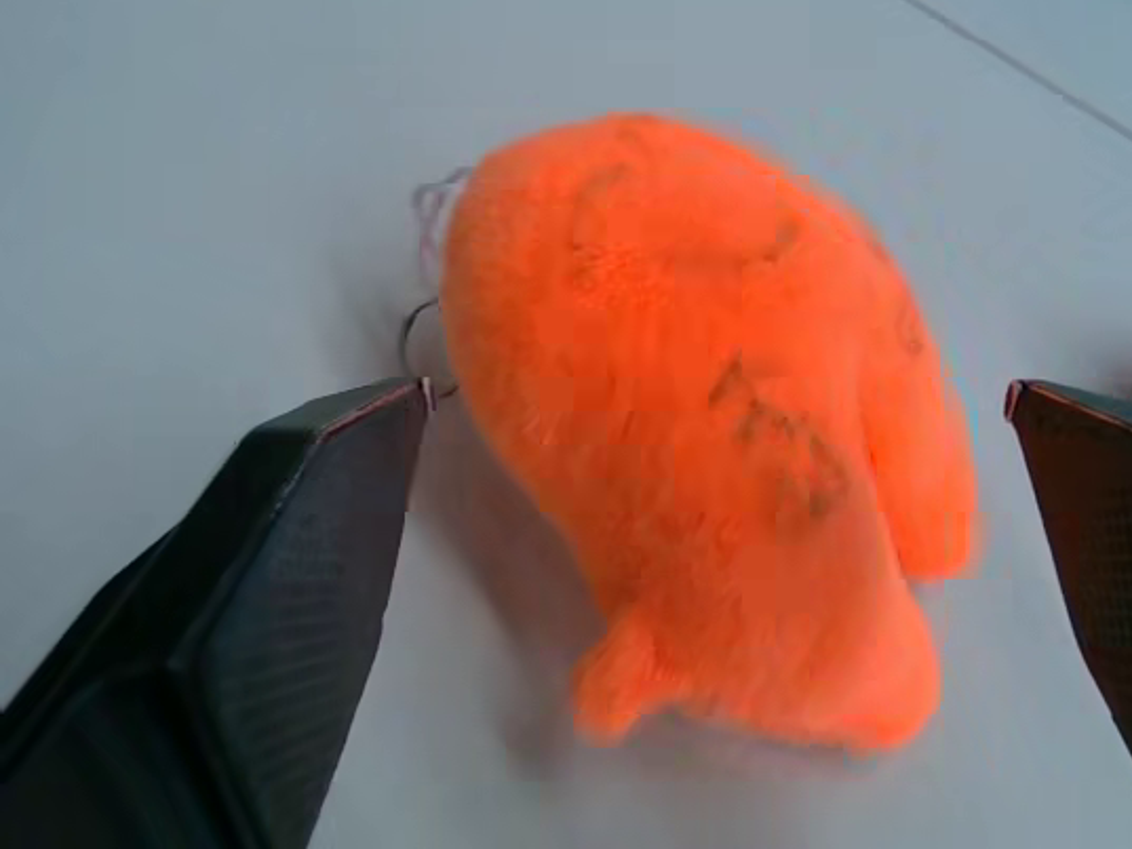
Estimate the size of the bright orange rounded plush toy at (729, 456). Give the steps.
Actual span: about 9.8 cm
Edge pixels: (610, 117), (830, 741)
Apparent span = sqrt((830 - 610)^2 + (741 - 117)^2) = 662 px
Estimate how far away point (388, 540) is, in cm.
8.6
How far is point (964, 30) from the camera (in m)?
0.318
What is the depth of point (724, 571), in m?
0.105
